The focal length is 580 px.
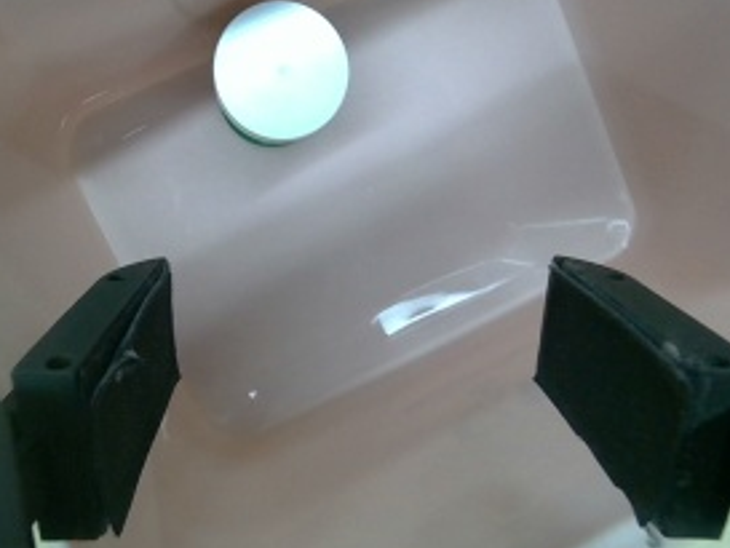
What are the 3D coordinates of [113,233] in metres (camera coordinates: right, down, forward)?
(-0.097, -0.015, 0.213)

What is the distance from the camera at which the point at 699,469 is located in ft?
0.248

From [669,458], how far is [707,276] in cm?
16.8

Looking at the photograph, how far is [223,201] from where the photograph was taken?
222mm

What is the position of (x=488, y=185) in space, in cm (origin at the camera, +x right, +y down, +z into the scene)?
(5.0, -3.7, 24.6)

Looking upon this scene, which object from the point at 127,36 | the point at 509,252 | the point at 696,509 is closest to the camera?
the point at 696,509

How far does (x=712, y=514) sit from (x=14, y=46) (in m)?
0.168

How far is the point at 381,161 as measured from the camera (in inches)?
9.21

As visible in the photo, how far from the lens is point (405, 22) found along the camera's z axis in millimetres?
228

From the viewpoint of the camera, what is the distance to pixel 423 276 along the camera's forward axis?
245 mm

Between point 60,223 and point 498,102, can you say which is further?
point 498,102

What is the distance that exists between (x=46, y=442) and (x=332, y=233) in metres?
0.174

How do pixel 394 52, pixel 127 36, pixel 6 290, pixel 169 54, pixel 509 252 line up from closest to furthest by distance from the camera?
1. pixel 6 290
2. pixel 127 36
3. pixel 169 54
4. pixel 394 52
5. pixel 509 252

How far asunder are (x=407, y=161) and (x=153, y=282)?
0.528 feet

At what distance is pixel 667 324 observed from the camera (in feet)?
0.269

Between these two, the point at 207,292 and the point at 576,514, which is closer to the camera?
the point at 576,514

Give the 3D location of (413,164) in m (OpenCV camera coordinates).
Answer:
(0.019, -0.044, 0.237)

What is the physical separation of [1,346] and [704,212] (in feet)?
0.766

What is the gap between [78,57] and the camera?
169mm

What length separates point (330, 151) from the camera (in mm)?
228

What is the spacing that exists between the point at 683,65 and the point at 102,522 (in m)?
0.225

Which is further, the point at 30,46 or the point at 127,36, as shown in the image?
the point at 127,36

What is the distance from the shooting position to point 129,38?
0.582 feet
